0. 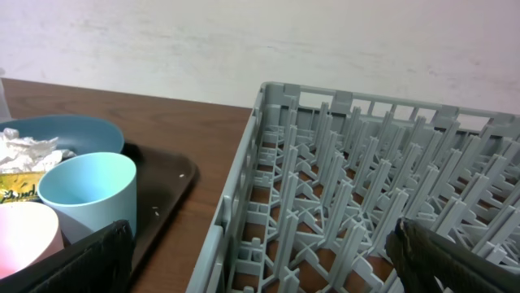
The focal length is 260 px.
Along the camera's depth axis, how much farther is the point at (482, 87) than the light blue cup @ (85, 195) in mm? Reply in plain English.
The range offset of the point at (482, 87) beyond the light blue cup @ (85, 195) is 299 millimeters.
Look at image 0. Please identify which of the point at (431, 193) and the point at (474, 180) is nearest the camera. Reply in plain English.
Measured from the camera, the closer of the point at (431, 193) and the point at (474, 180) is the point at (474, 180).
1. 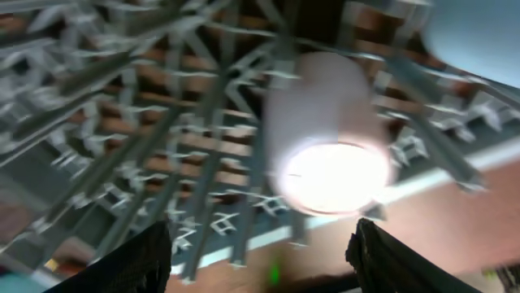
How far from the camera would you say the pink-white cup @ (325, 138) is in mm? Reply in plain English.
The pink-white cup @ (325, 138) sits 116 millimeters from the camera.
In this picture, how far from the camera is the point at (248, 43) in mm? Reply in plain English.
The z-distance from the camera to the point at (248, 43) is 189 millimeters.
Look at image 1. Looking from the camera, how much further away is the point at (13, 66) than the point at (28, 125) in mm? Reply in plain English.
Along the optical axis, the point at (13, 66) is offset behind the point at (28, 125) by 45 millimeters.
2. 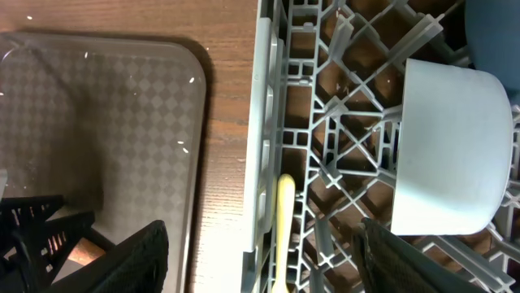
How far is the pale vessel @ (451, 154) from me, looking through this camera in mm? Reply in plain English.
The depth at the pale vessel @ (451, 154) is 132 millimeters.
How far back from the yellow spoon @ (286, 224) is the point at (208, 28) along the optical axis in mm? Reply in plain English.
The point at (208, 28) sits deeper in the scene than the yellow spoon @ (286, 224), by 39 millimeters.
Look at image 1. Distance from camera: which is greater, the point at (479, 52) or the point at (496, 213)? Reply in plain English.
For the point at (479, 52) versus the point at (496, 213), the deeper object is the point at (496, 213).
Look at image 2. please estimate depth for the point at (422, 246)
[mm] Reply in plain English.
The distance from the camera to the point at (422, 246) is 241 millimeters.
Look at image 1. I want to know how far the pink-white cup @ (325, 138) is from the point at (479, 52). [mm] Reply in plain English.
The distance of the pink-white cup @ (325, 138) from the point at (479, 52) is about 88 millimeters.
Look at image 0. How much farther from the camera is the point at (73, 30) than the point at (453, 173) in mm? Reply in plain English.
The point at (73, 30) sits deeper in the scene than the point at (453, 173), by 159 millimeters.
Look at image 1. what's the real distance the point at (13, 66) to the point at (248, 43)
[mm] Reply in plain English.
In the real scene, the point at (13, 66) and the point at (248, 43) are separated by 193 millimeters, point to point.
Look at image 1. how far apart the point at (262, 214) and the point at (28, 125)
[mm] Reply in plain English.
The actual distance between the point at (262, 214) and the point at (28, 125) is close to 215 millimeters.
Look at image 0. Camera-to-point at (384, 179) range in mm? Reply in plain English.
The distance between the camera and the point at (384, 179) comes out to 304 millimeters.
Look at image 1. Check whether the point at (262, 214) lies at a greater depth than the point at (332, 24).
Yes.
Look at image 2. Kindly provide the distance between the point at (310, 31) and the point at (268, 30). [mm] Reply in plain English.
The distance from the point at (310, 31) to the point at (268, 30) is 98 millimeters.
